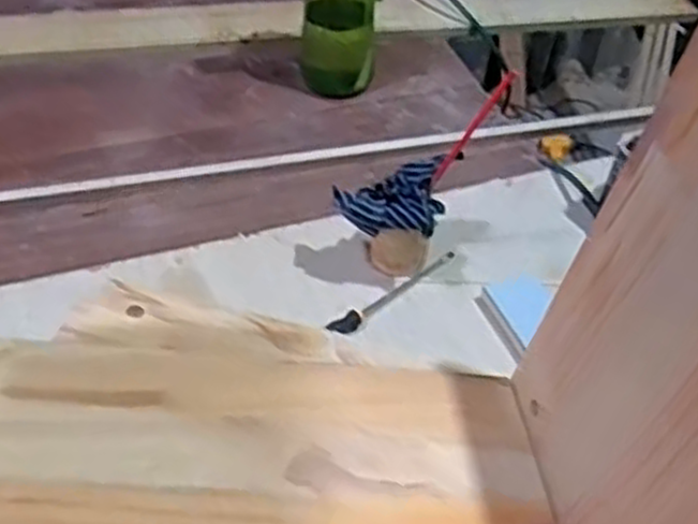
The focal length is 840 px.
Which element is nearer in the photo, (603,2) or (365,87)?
(365,87)

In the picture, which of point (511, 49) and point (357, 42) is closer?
point (357, 42)

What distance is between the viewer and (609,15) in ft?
4.197

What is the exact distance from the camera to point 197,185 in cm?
98.9

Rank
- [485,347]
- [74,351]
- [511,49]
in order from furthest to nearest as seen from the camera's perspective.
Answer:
[511,49] → [485,347] → [74,351]

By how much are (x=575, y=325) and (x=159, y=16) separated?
2.728 ft

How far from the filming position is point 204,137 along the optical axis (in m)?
1.048

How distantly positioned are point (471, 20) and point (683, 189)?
0.784m

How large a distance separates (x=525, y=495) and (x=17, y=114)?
0.790m

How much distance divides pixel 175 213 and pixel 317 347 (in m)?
0.348

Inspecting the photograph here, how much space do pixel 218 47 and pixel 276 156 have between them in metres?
0.237

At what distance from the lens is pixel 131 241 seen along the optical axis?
36.92 inches

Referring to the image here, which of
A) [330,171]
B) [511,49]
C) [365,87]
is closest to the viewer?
[330,171]

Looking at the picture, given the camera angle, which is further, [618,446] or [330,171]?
[330,171]

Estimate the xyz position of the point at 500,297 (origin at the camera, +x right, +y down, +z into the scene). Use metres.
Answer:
(0.158, 0.038, 0.871)

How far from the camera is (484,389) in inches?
26.91

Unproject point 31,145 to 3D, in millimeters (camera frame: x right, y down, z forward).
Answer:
(-387, -142, 1033)

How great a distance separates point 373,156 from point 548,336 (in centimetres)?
44.8

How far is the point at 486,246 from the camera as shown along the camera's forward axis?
3.087ft

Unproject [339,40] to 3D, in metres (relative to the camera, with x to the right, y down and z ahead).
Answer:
(-0.012, -0.285, 1.078)

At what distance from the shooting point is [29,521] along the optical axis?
51.2 cm

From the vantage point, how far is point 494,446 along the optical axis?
0.632 m

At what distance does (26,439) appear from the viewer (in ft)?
1.838
